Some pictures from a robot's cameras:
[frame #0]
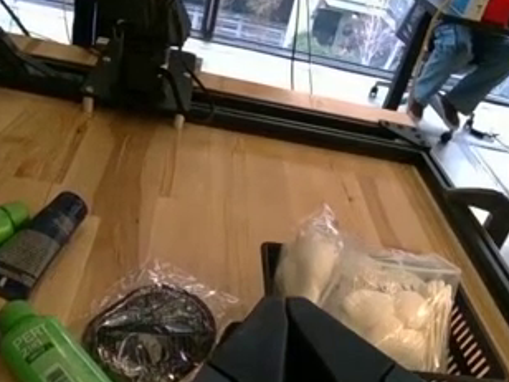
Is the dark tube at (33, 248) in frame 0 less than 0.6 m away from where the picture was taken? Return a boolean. True
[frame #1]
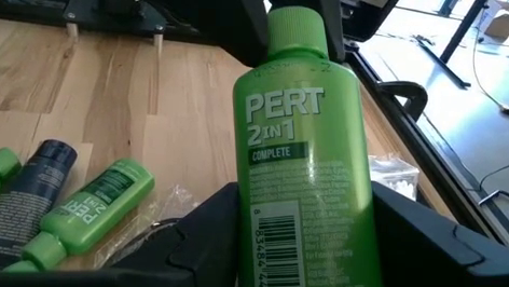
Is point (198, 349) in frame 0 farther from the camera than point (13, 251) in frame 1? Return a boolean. True
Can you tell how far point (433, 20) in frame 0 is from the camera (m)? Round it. Around 2.26 m.
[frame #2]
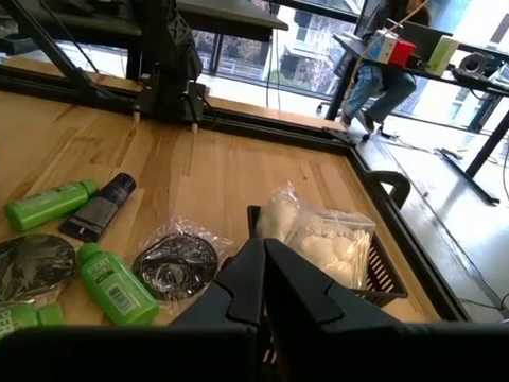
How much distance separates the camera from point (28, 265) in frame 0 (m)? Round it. Around 0.37 m.
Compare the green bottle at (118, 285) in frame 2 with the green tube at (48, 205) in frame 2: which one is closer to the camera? The green bottle.
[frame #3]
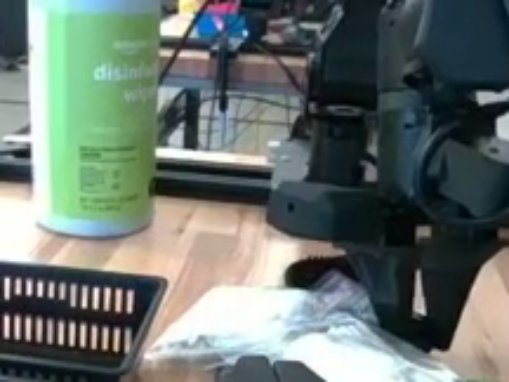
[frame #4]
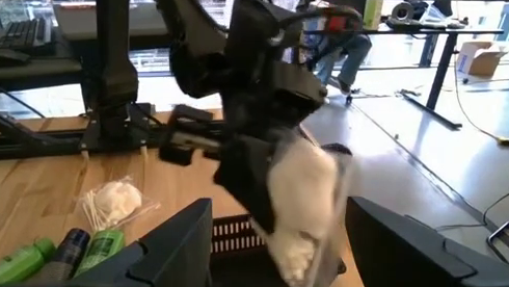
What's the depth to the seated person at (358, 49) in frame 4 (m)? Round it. Around 2.92 m.
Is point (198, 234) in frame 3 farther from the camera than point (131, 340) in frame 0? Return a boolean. True
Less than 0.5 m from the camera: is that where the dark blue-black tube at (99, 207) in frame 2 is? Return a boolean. True
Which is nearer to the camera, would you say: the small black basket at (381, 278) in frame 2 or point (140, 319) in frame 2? Point (140, 319) in frame 2.
